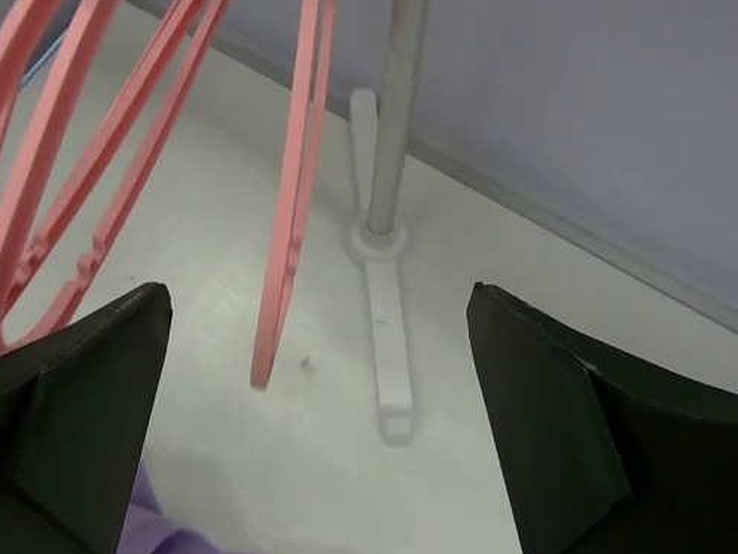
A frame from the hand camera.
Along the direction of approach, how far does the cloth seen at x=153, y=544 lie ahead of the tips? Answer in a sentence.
The forward distance from the fingertips along the tool axis to the cloth seen at x=153, y=544 is 0.4in.

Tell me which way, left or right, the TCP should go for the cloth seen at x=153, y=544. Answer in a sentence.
The lateral correction needed for the cloth seen at x=153, y=544 is to the left.

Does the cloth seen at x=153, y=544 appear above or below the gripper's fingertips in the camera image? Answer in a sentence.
The cloth seen at x=153, y=544 appears below the gripper's fingertips in the camera image.

